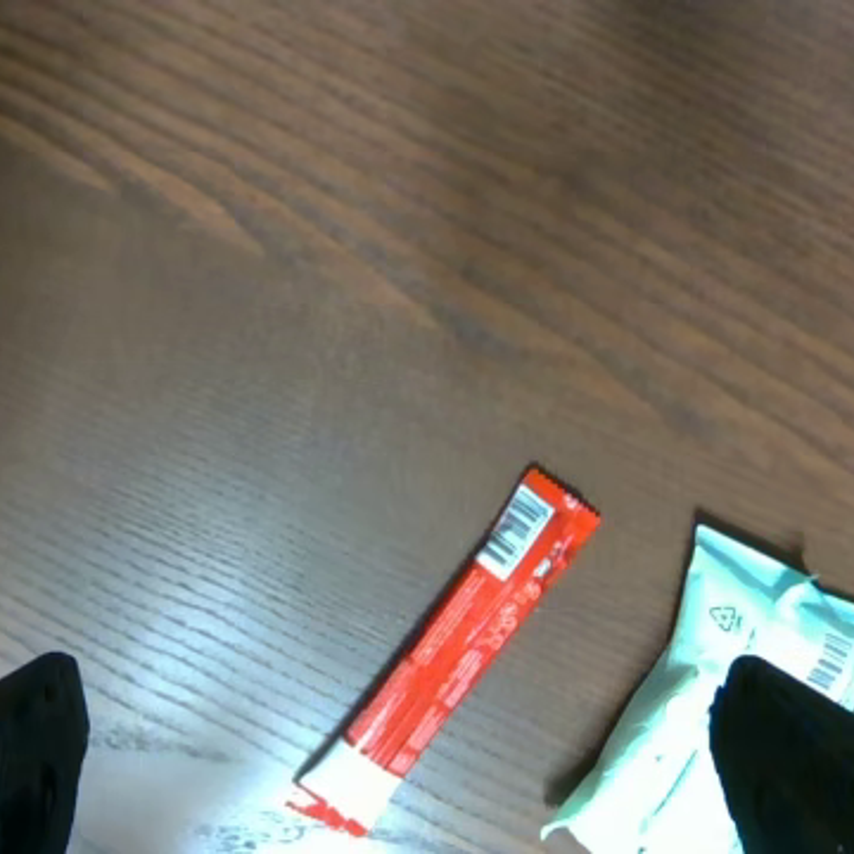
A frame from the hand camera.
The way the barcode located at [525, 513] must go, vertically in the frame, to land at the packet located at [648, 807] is down.
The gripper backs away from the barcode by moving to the left.
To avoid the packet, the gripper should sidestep left.
